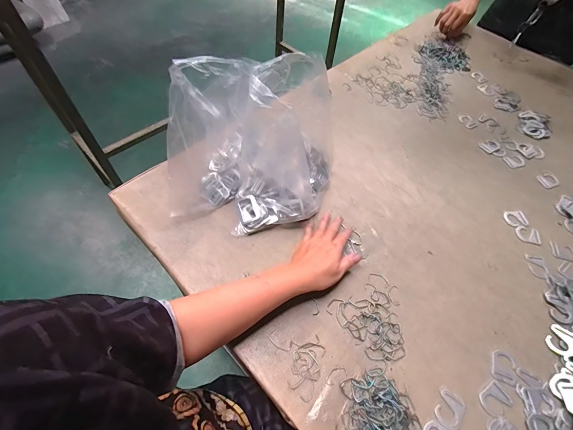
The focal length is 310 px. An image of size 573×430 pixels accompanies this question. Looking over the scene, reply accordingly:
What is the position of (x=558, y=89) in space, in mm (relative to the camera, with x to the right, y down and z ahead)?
(785, -363, 885)

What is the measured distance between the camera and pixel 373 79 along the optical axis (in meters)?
0.855

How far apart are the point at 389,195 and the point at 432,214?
8.9 centimetres

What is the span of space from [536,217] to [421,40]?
2.260 ft

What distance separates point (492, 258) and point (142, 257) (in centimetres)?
140.4

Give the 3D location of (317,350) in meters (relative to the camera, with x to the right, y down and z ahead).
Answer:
(0.045, 0.198, 0.450)

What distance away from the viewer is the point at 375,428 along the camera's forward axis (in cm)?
39.6

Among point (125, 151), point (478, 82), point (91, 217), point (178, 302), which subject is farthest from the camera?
point (91, 217)

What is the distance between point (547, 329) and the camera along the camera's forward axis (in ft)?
1.603

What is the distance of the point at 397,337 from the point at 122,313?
378 mm

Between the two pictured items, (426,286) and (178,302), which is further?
(426,286)

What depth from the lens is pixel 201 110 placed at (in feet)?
1.573

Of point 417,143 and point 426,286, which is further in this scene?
point 417,143

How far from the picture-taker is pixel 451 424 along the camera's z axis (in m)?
0.412

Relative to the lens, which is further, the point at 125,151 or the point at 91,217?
the point at 91,217

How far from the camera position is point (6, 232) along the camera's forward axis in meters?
1.495

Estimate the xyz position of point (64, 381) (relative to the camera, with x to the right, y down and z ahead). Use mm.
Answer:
(-123, 92, 170)

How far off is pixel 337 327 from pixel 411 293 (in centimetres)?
14.0

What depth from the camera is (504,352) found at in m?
0.469

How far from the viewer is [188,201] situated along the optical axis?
0.561 metres

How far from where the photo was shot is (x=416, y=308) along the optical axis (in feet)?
1.624

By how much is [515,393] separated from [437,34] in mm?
1030

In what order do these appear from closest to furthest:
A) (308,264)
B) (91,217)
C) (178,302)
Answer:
1. (178,302)
2. (308,264)
3. (91,217)
